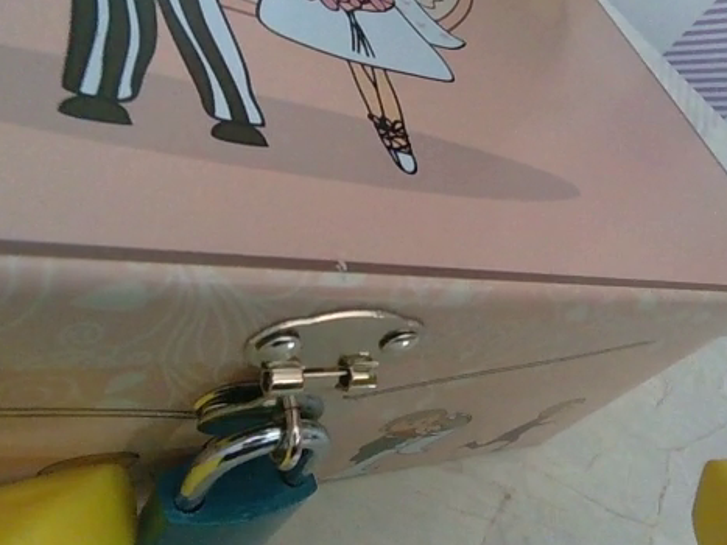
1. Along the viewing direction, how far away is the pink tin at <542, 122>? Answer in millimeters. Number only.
114
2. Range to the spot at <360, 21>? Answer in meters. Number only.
0.102
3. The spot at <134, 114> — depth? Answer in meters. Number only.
0.066
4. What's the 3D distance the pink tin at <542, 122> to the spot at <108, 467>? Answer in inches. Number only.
3.7
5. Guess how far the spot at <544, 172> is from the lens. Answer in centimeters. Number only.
10.4
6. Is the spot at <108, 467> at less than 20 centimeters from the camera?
Yes.
